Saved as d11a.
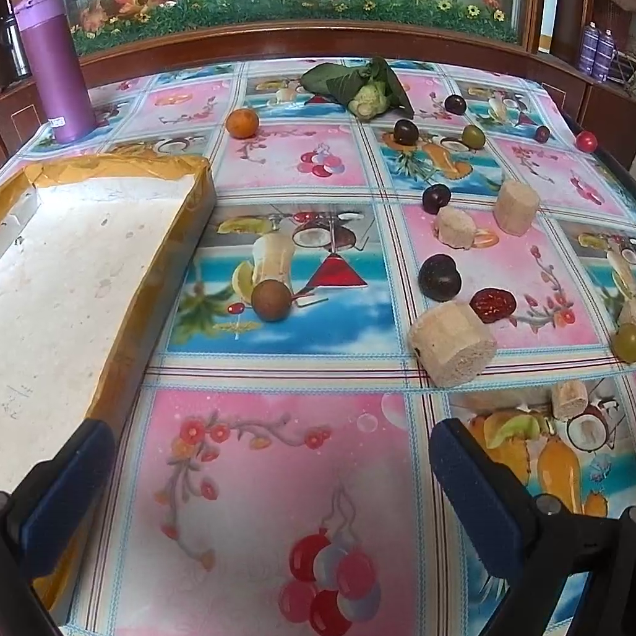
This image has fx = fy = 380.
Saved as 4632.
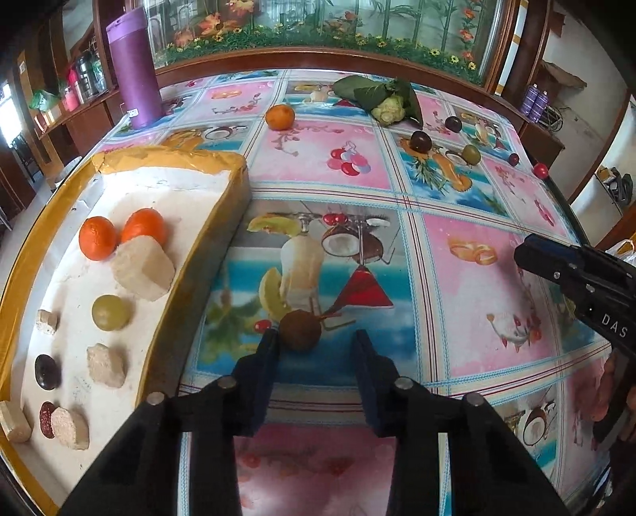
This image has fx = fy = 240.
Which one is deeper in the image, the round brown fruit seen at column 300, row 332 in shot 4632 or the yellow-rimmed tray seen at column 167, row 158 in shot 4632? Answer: The yellow-rimmed tray.
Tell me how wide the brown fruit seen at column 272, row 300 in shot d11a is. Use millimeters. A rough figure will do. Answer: roughly 21 mm
